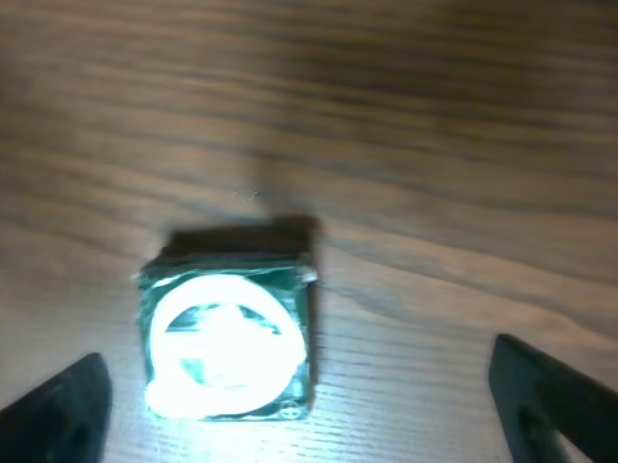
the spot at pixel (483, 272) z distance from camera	0.17 meters
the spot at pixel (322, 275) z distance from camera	0.17 meters
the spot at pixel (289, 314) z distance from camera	0.15 meters
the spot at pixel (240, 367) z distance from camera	0.15 meters
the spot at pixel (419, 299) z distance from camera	0.17 meters
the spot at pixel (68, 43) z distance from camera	0.16 meters
